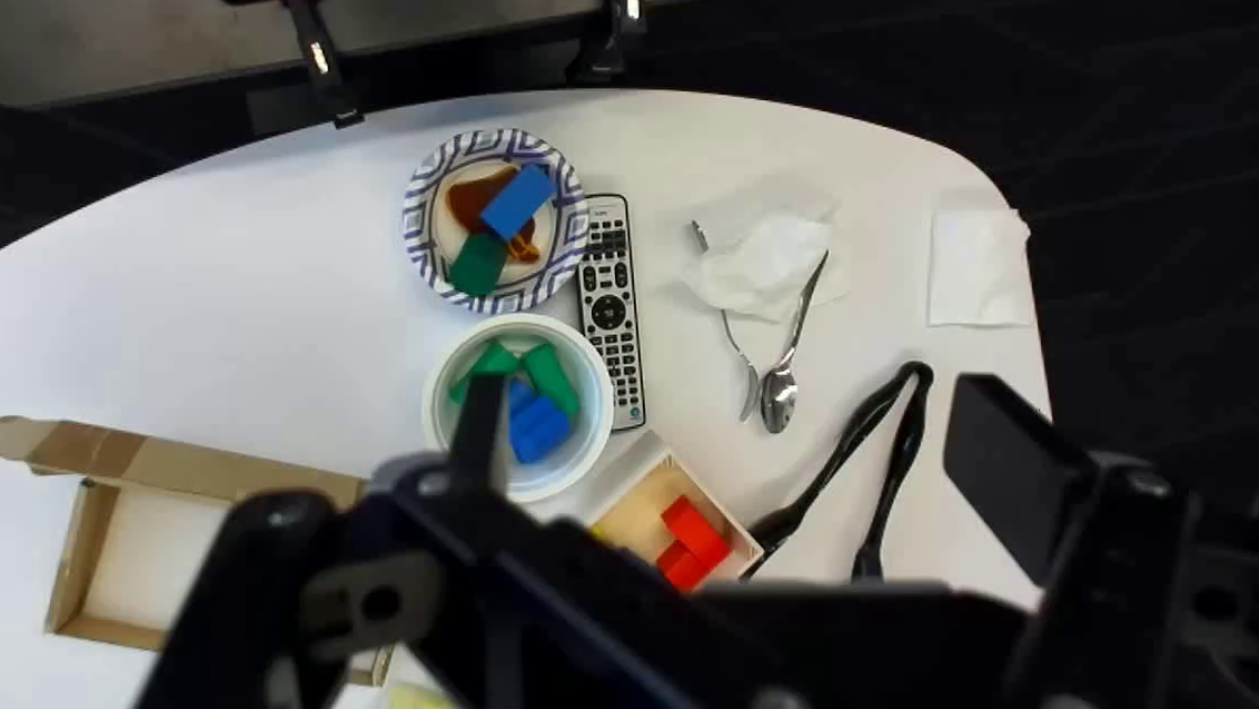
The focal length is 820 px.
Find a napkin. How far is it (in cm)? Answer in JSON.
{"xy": [979, 278], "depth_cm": 79.9}
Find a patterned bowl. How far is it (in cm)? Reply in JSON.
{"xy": [474, 154], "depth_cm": 67.2}
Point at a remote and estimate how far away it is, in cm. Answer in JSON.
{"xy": [607, 267], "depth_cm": 70.4}
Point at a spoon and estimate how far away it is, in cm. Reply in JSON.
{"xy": [781, 387], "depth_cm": 74.6}
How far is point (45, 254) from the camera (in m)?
0.637
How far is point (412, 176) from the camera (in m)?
0.681
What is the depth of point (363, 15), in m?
0.554
